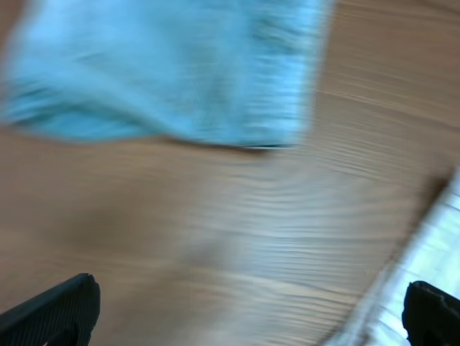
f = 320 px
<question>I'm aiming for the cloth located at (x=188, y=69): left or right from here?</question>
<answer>left</answer>
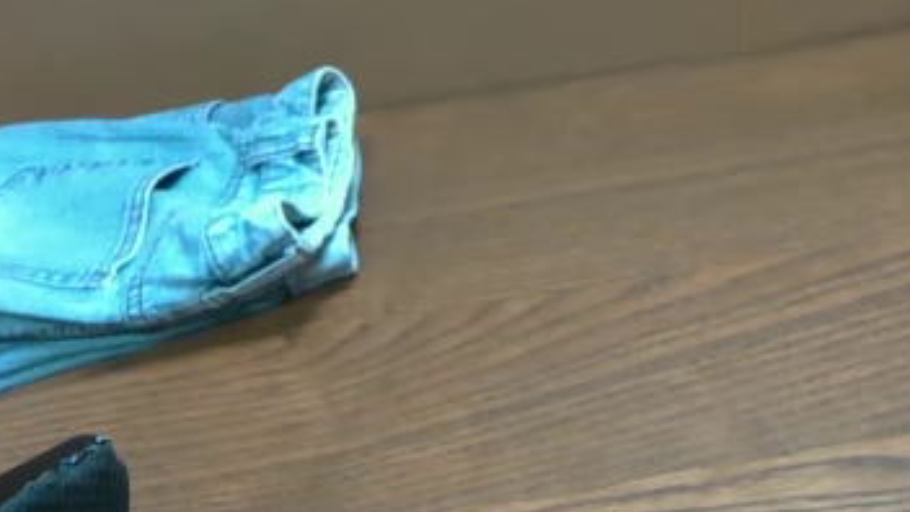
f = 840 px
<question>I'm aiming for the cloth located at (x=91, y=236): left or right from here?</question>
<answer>left</answer>
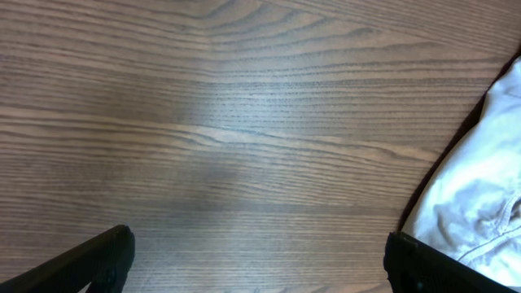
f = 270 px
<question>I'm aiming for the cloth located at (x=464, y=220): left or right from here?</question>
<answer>right</answer>
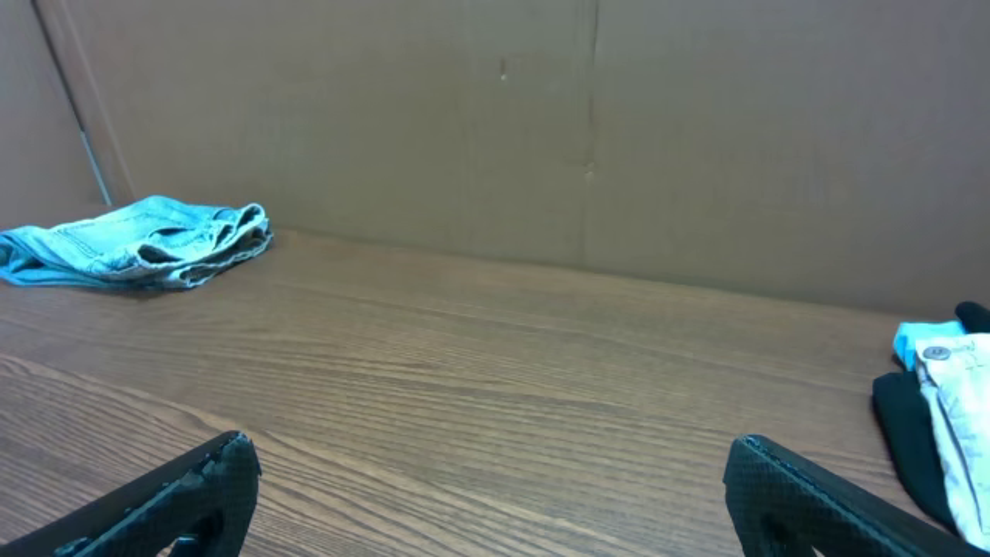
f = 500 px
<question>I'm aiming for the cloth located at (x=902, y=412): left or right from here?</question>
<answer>right</answer>
